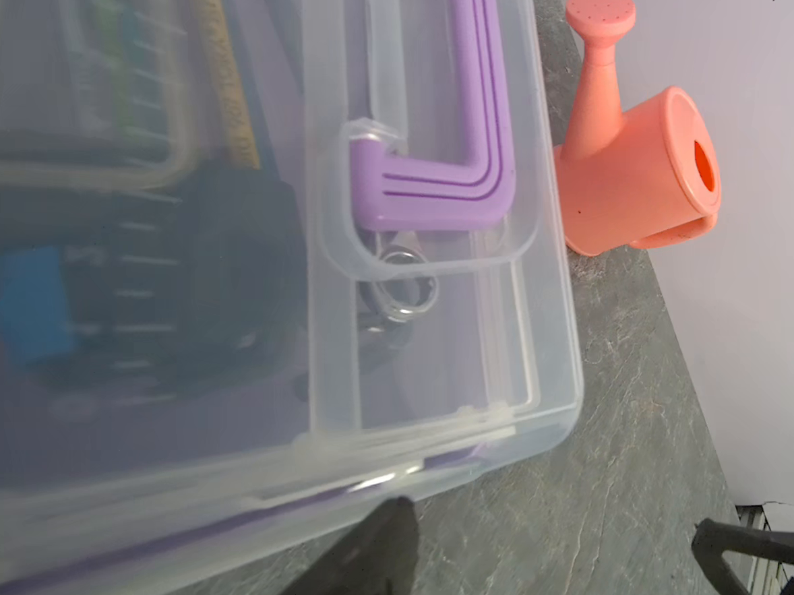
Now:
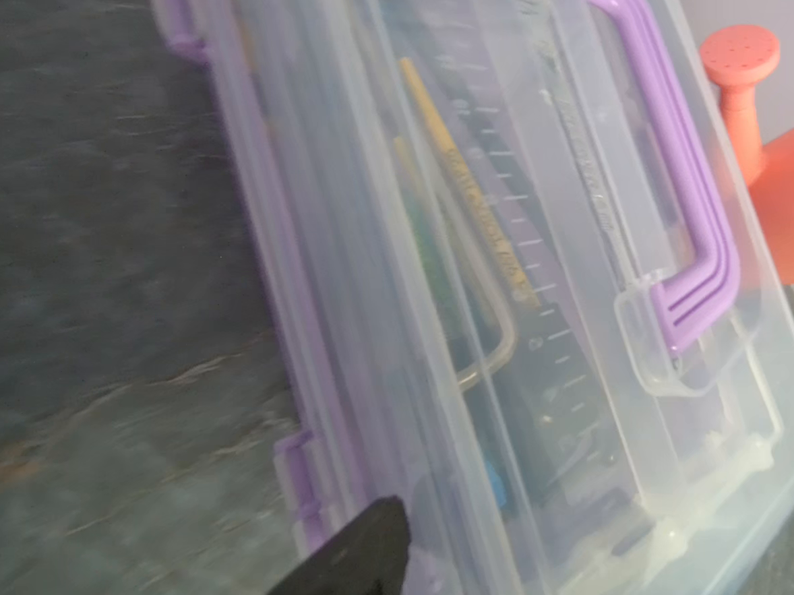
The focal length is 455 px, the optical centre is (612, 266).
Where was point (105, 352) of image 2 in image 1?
out of view
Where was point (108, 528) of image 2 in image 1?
out of view
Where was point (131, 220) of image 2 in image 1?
out of view
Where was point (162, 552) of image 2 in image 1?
out of view
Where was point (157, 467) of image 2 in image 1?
out of view
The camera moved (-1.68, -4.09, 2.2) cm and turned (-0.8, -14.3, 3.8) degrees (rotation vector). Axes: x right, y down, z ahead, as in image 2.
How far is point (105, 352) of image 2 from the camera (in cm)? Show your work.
Match in image 1: out of view, so can't triangulate
Depth ≈ 14.2 cm
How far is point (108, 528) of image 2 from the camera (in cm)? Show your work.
Match in image 1: out of view, so can't triangulate
Depth ≈ 13.3 cm
